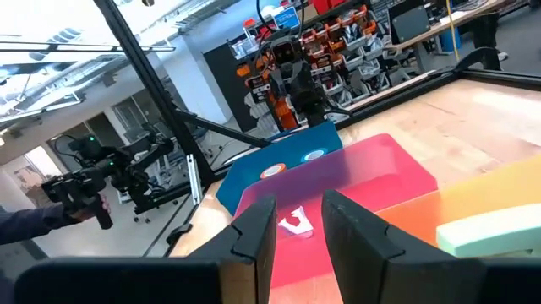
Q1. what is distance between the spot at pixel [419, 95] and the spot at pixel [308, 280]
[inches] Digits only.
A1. 23.2

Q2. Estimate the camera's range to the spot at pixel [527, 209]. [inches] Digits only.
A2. 8.7

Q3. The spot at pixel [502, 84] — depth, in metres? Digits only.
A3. 0.542

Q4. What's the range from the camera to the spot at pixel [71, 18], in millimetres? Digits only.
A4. 3433

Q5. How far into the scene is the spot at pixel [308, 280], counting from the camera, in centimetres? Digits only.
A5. 32.0

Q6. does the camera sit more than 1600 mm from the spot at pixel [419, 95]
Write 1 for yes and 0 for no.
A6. 0

